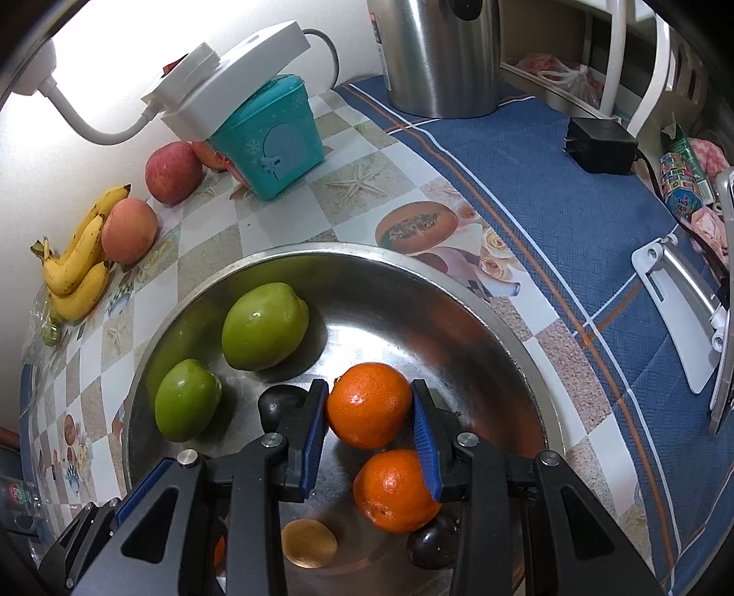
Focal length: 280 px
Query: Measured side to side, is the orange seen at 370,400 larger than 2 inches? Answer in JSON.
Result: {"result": false}
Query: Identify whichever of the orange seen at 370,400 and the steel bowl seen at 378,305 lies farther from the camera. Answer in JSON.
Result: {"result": "steel bowl"}
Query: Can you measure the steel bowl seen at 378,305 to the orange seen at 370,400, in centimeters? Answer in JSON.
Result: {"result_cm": 5.3}
